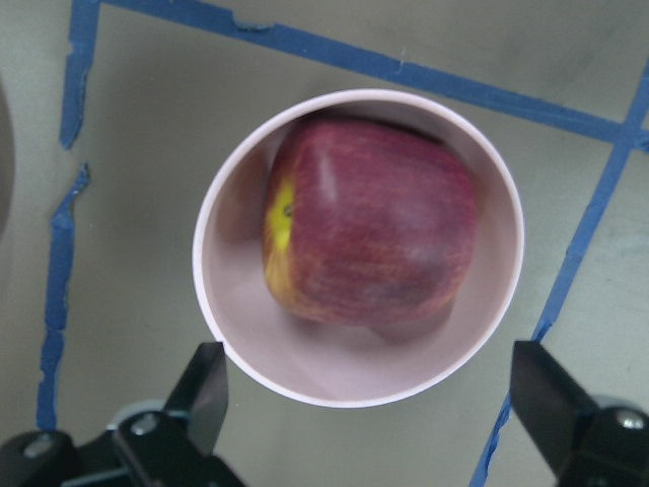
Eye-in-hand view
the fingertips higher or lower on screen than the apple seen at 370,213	lower
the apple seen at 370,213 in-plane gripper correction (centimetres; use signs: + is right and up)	0.0, 4.9
